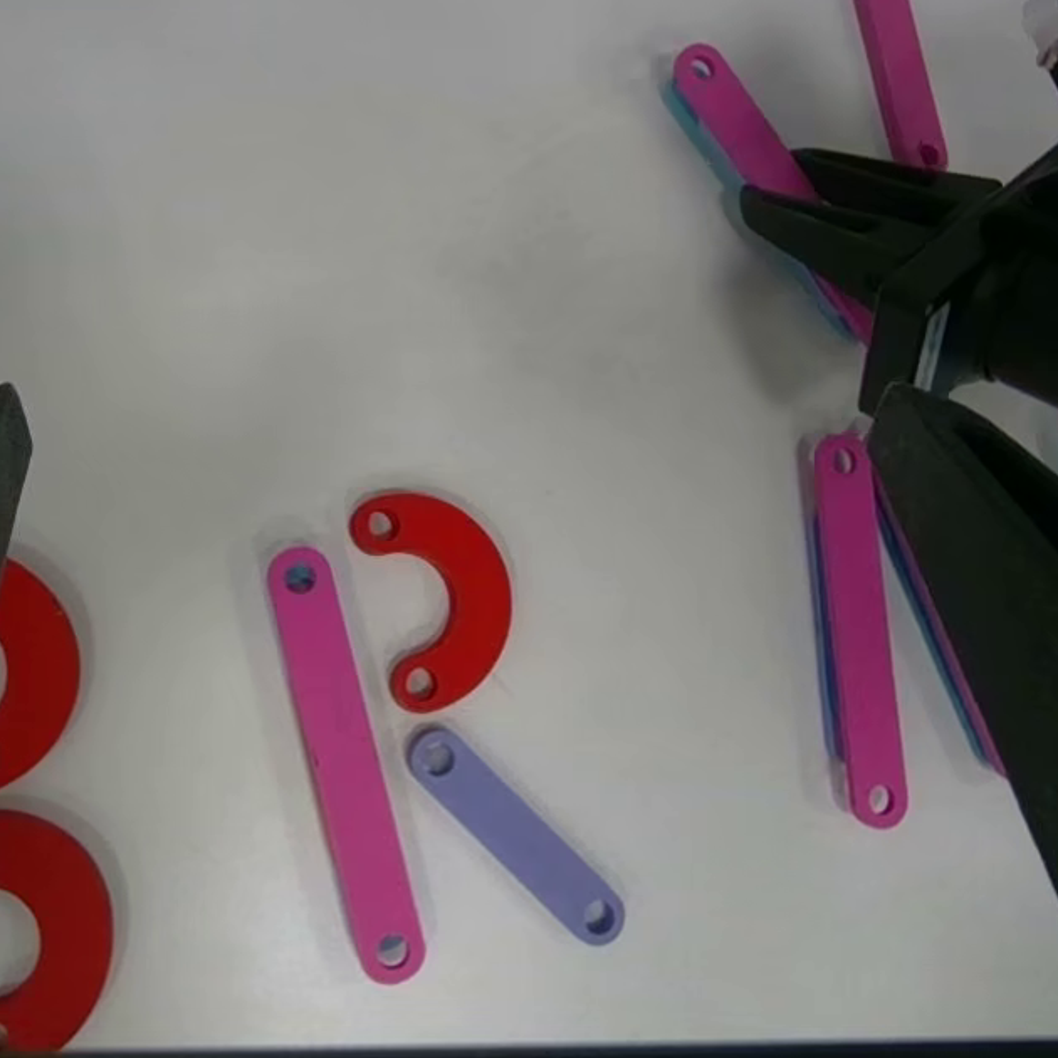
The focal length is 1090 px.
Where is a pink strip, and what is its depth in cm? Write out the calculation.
Location: (298, 576)
Endpoints: (292, 550), (397, 980)
Span in pixels = √((397 − 292)² + (980 − 550)²) = 443 px
True span ≈ 13.0 cm
Distance from the camera = focal length × true span ÷ span in pixels = 1090 × 13.0 ÷ 443 = 32.0 cm
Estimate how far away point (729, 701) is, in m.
0.359
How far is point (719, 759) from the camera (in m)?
0.355
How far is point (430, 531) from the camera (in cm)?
34.5
